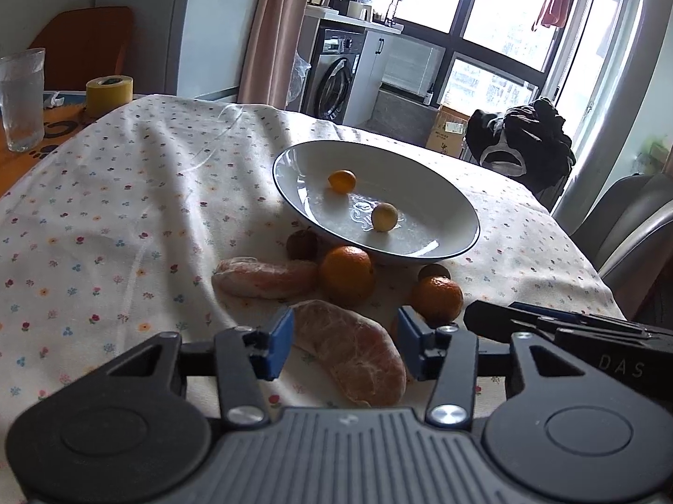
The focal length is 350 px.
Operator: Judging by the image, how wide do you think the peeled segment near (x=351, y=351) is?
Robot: 43 millimetres
